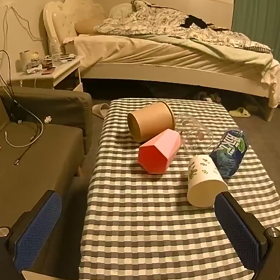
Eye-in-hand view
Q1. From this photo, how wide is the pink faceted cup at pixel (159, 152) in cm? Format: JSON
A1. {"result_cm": 6.0}

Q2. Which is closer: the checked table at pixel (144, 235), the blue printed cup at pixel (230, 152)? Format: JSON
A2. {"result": "checked table"}

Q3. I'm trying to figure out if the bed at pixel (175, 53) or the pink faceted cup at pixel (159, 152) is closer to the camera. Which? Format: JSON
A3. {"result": "pink faceted cup"}

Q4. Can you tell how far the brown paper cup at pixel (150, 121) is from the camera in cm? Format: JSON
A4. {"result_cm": 41.0}

